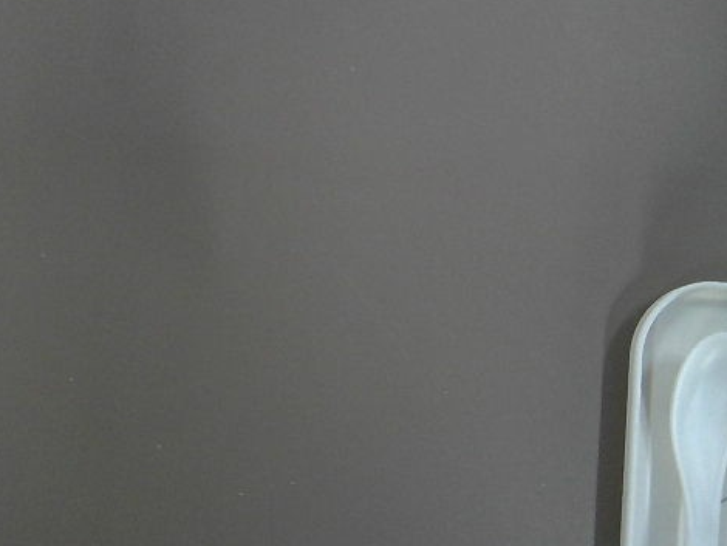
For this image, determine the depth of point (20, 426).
288 mm
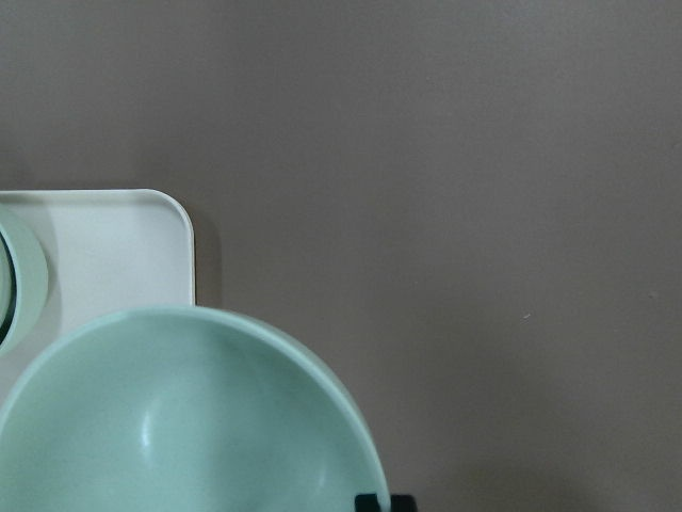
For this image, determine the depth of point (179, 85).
361 mm
